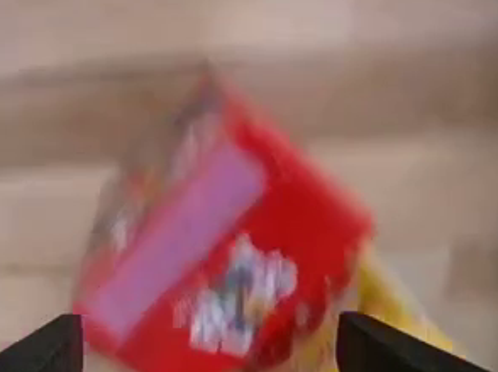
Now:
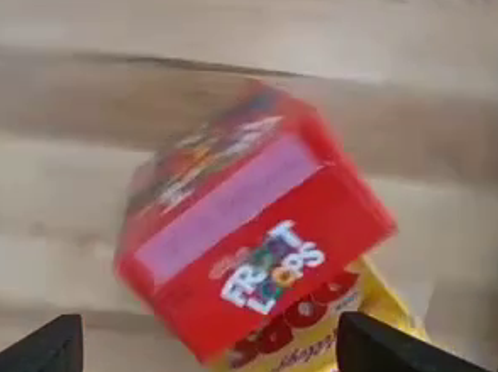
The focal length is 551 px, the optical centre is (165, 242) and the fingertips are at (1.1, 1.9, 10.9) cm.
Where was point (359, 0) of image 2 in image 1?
out of view
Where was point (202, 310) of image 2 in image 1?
[175, 355]
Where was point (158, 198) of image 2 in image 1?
[110, 236]
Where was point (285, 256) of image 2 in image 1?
[254, 279]
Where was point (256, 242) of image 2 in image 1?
[218, 273]
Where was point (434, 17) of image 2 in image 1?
out of view
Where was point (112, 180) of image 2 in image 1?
[78, 204]
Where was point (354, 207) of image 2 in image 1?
[320, 213]
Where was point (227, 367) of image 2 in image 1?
out of view
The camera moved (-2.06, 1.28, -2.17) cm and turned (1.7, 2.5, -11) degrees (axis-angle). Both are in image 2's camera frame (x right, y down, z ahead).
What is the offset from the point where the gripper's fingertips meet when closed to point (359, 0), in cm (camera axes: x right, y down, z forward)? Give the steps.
In image 1: out of view, so can't triangulate
Depth ~ 23.9 cm
Right of the camera = (x - centre x) * depth / focal length = (359 - 165) * 23.9 / 551 = 8.4 cm
Down from the camera = (y - centre y) * depth / focal length = (0 - 242) * 23.9 / 551 = -10.5 cm
From the fingertips = (right, down, depth) - fingertips = (8.4, -10.5, 23.9) - (1.1, 1.9, 10.9) = (7.3, -12.4, 13.0) cm
If I closed now, would that point be between the fingertips? no
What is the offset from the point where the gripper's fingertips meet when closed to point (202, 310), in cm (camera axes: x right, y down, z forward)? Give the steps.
In image 1: (175, 355)
Lens distortion: small
With the camera's turn undone = (175, 355) rotated by (-1.7, -2.5, 11) degrees = (128, 370)
Disparity in x = 128 - 202 = -74 px
Pixels from centre = 128 - 165 = -37 px
Depth = (focal length * move right - pixels from centre * move ahead) / disparity = (551 * (-2.06) - (-37) * (-2.17)) / (-74) = (-1135.06 - 80.29) / (-74) = -1215.35 / (-74) = 16.4 cm
Right of the camera = (x - centre x) * depth / focal length = (202 - 165) * 16.4 / 551 = 1.1 cm
Down from the camera = (y - centre y) * depth / focal length = (310 - 242) * 16.4 / 551 = 2.0 cm
From the fingertips = (right, down, depth) - fingertips = (1.1, 2.0, 16.4) - (1.1, 1.9, 10.9) = (0.0, 0.1, 5.5) cm
If I closed now, would that point be between the fingertips? no
